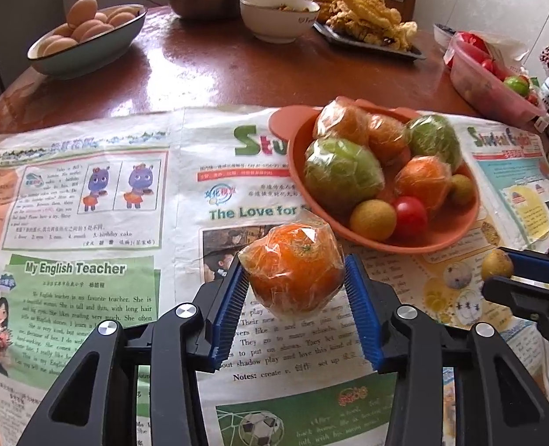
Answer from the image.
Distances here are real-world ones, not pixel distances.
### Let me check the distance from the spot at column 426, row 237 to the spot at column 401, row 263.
It's about 2.6 centimeters.

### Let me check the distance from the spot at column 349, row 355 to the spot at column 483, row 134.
It's about 32.0 centimeters.

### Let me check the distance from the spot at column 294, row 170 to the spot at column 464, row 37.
It's about 50.7 centimeters.

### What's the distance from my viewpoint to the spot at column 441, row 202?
It's roughly 16.1 centimeters from the lens.

